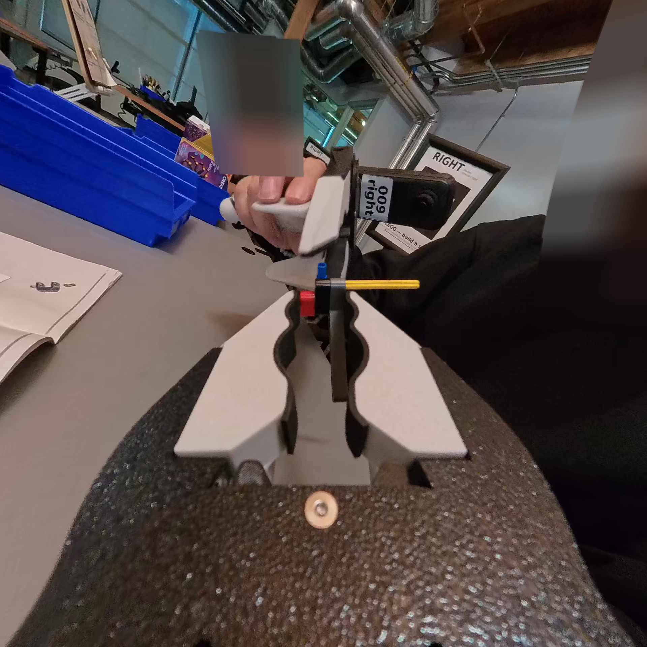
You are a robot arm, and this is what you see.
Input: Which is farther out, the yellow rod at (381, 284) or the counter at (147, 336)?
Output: The counter.
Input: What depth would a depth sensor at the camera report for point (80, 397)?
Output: 0.180 m.
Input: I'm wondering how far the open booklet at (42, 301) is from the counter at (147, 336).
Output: 0.078 m.
